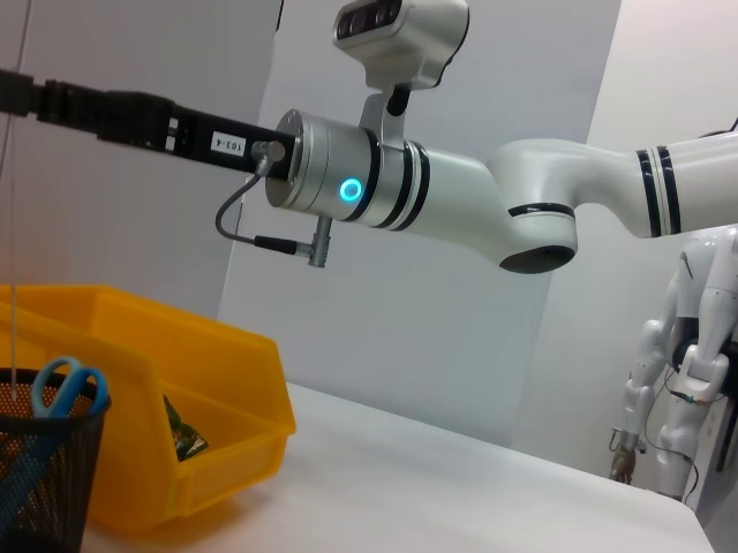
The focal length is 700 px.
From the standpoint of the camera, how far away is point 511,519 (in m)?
0.611

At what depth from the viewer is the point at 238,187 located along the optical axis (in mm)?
882

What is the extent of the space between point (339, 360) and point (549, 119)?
0.383m

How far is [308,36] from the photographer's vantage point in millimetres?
870

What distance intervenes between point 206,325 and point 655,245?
2.114 metres

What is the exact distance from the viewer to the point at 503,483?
0.697 metres

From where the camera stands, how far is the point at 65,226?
1.967 ft

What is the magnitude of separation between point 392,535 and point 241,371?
168 millimetres

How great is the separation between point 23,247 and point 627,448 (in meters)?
2.093

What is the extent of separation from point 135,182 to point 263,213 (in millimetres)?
237

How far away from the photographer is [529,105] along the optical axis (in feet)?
2.691

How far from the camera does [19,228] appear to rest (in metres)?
0.551

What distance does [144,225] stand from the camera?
27.89 inches

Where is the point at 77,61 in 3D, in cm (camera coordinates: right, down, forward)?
(-22.6, -17.4, 56.6)

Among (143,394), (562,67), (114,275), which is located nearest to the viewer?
(143,394)

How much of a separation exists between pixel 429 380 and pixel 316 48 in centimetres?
43.1

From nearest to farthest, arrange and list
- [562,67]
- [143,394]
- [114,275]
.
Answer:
[143,394] → [114,275] → [562,67]

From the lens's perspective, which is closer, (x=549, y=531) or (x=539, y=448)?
(x=549, y=531)

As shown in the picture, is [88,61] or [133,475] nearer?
[133,475]

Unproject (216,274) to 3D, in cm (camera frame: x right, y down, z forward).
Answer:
(-18.2, -0.6, 88.3)

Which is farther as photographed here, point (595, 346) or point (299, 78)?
point (595, 346)

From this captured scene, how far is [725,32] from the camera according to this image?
229.6cm

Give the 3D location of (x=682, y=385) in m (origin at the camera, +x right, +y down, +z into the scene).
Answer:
(0.763, 0.253, 1.687)
